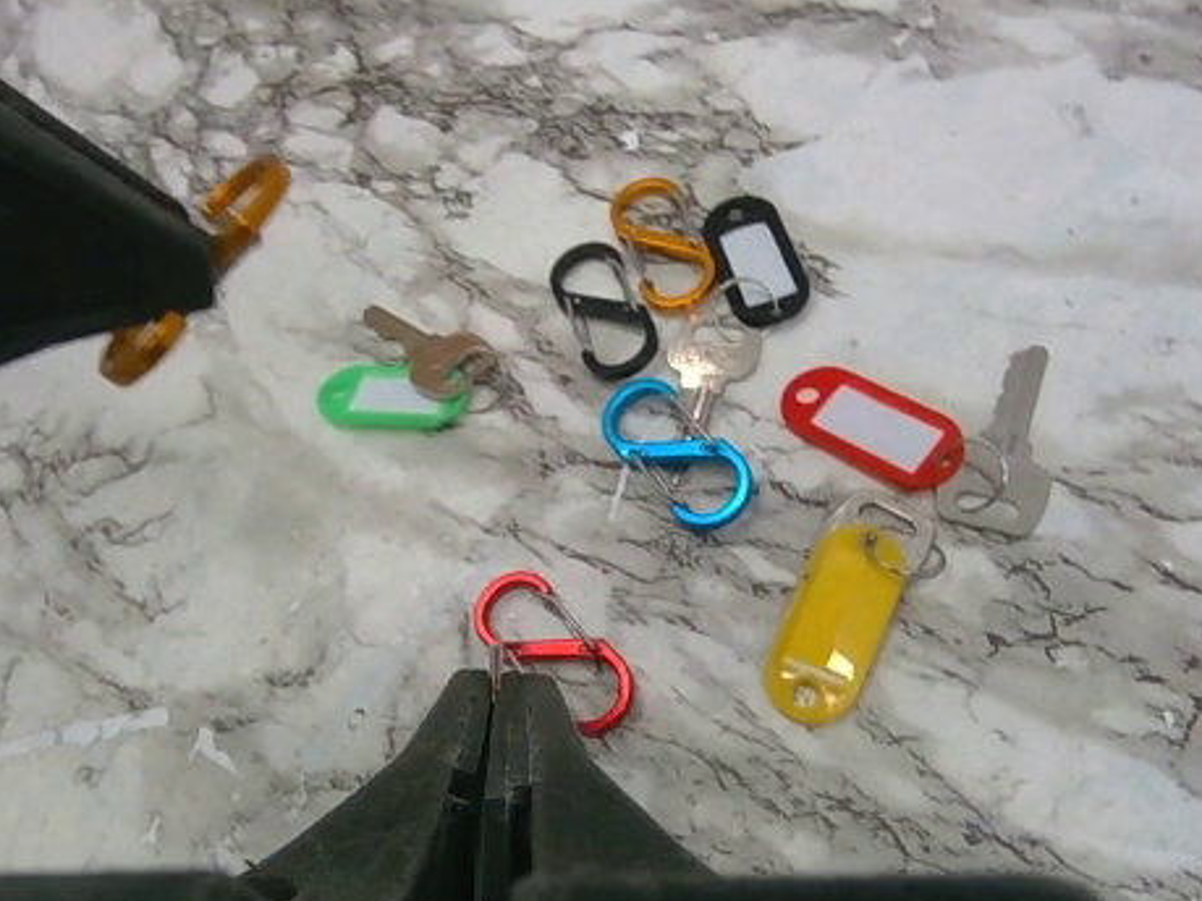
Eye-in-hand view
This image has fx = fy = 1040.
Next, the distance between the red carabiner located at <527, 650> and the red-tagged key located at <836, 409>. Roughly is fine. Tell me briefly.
~0.10 meters
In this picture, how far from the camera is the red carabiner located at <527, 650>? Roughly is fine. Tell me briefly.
0.26 meters from the camera.
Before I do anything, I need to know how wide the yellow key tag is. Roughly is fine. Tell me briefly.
0.02 meters or so.
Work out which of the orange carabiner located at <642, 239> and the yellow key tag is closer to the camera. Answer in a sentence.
It's the yellow key tag.
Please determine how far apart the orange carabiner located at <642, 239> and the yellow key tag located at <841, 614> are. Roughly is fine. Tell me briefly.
About 0.13 meters apart.
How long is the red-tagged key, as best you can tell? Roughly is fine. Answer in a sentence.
I make the red-tagged key about 0.05 meters.
